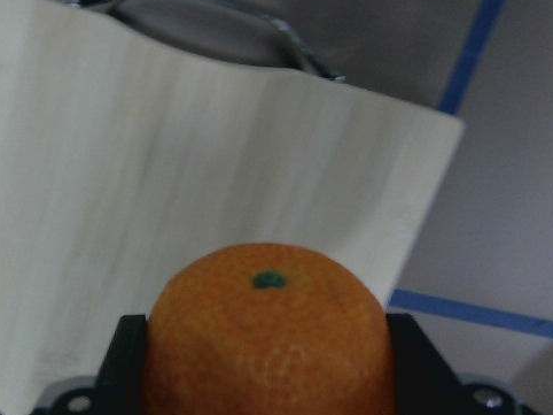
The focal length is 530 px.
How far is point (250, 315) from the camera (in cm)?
13.4
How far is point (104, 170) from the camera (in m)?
0.224
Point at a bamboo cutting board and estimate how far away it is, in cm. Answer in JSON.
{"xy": [51, 158], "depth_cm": 22.0}
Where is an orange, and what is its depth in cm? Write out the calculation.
Location: (265, 331)
Edge pixels: (148, 333), (388, 333)
Span in pixels = 388 − 148 = 240 px
Physical span ≈ 6.4 cm
Distance = focal length × physical span ÷ span in pixels = 530 × 6.4 ÷ 240 = 14.1 cm
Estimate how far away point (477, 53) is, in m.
0.236
